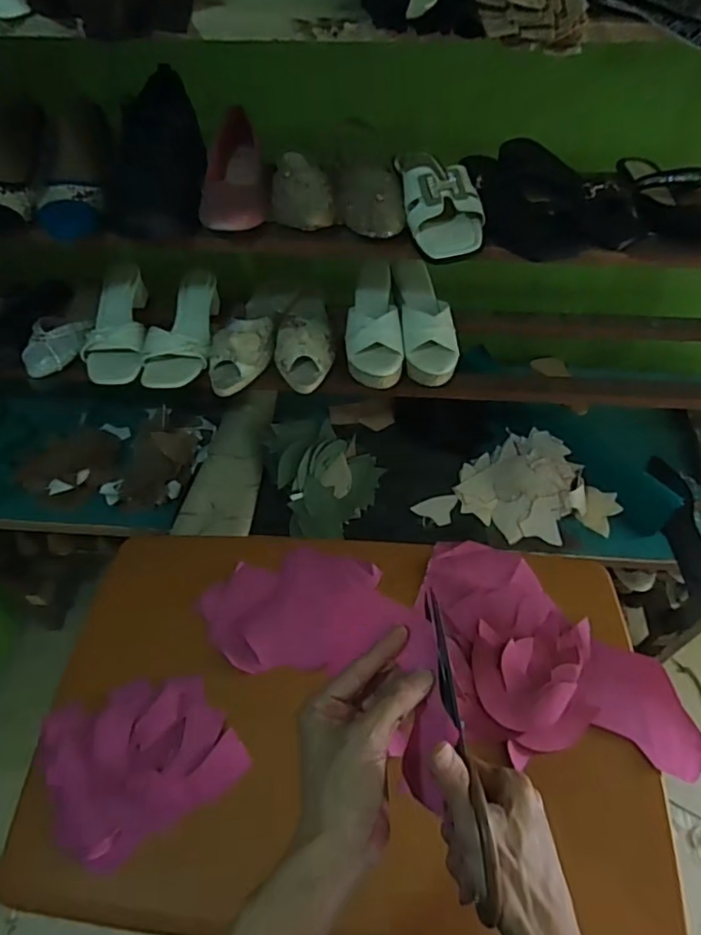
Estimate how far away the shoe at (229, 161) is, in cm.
73.6
